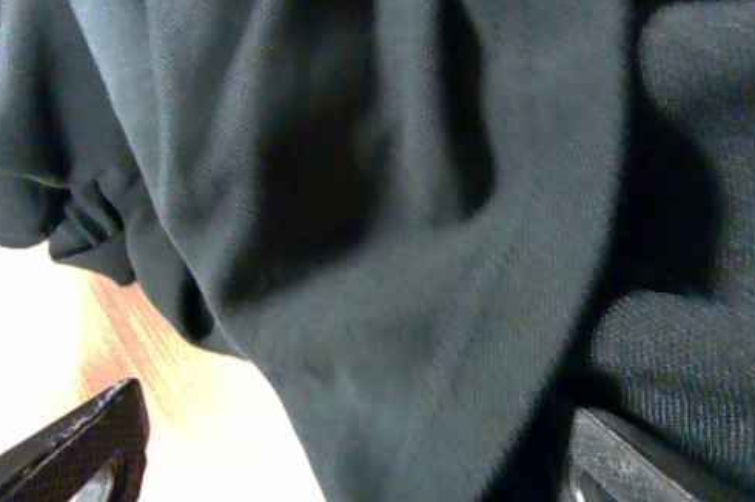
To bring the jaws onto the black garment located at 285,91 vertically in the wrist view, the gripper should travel 5.5 cm up.
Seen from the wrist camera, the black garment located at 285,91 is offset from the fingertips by 1.3 cm left.
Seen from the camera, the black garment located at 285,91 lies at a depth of 9.4 cm.
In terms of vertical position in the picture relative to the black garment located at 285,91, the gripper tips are further down.
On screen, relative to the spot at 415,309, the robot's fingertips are lower.
